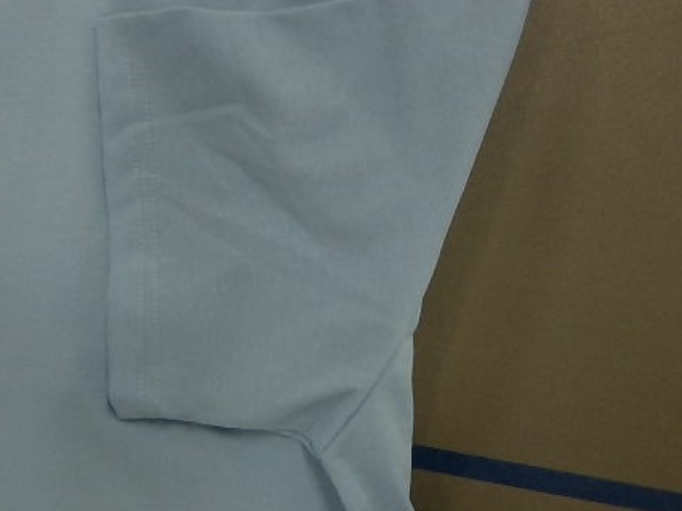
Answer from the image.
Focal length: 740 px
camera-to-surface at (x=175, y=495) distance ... 315 millimetres.
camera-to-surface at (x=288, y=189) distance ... 319 millimetres.
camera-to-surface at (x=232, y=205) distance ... 320 millimetres.
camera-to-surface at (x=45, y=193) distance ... 326 millimetres.
